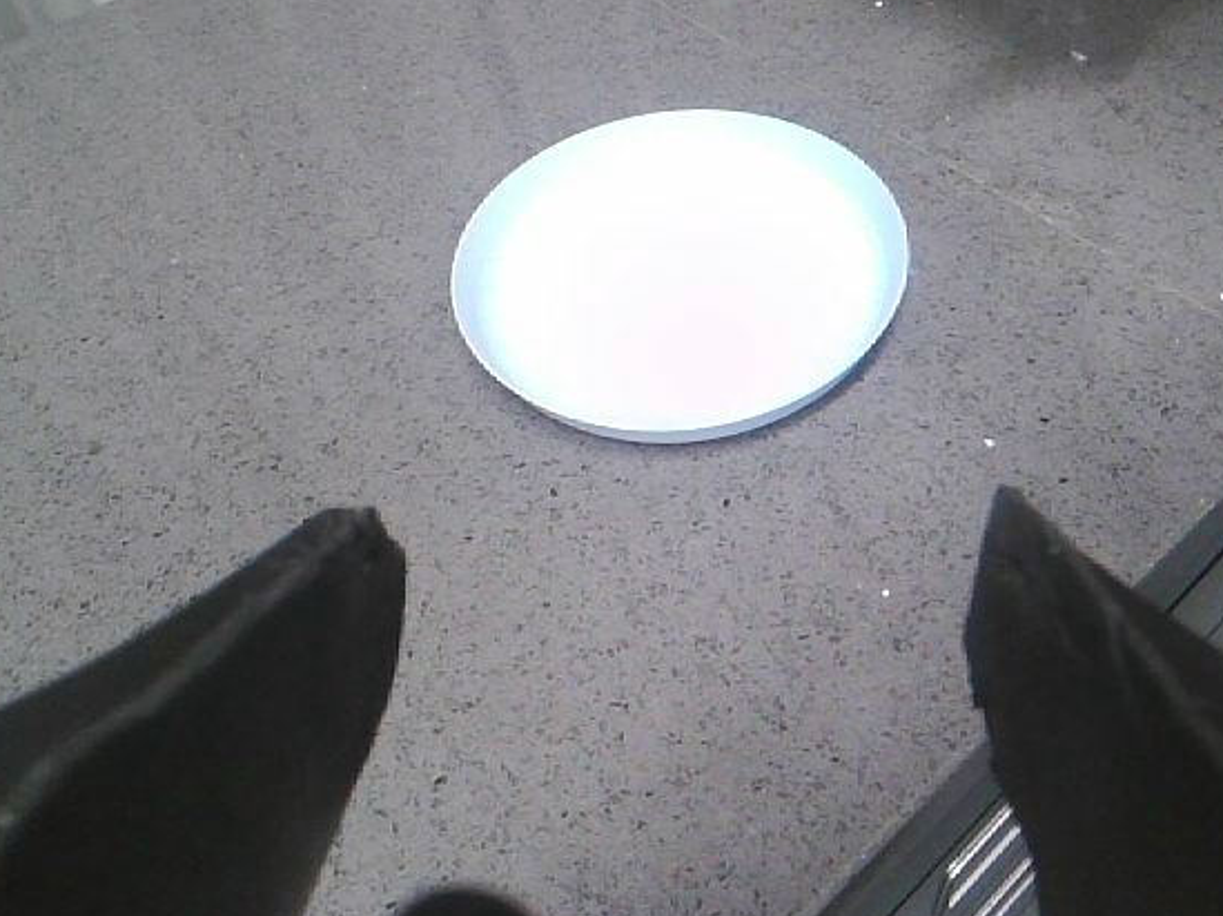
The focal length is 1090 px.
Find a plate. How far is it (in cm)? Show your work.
Location: (676, 275)
Endpoints: (453, 276), (905, 276)
Apparent size = 905 - 453 = 452 px
True size ~ 18.0 cm
Distance = focal length * true size / apparent size = 1090 * 18.0 / 452 = 43.4 cm
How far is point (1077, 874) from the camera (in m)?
0.092
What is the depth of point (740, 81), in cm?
54.6
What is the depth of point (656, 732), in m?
0.326
